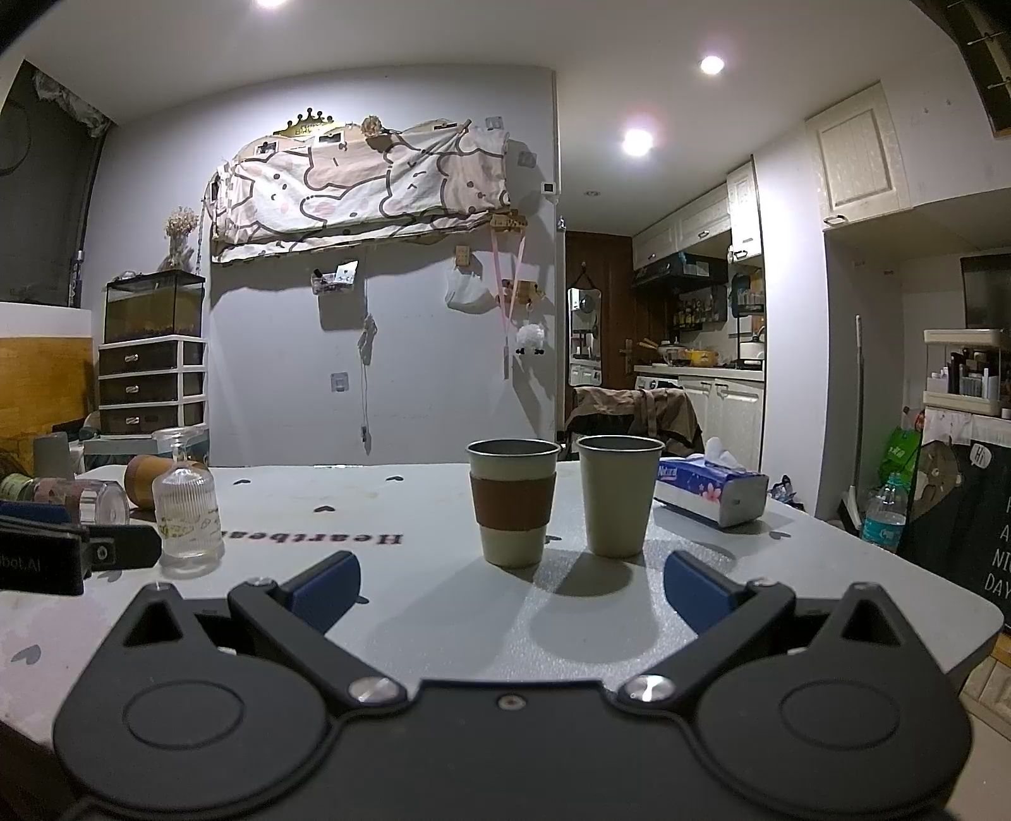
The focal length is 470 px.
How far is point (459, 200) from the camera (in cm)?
126.2
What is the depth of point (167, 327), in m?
1.05
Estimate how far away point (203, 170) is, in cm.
113.9
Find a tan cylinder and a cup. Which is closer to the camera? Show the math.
Tan cylinder: pixel (145, 468), depth ≈ 46.5 cm
Cup: pixel (510, 472), depth ≈ 38.5 cm
Comparison: 38.5 < 46.5
Closer: cup
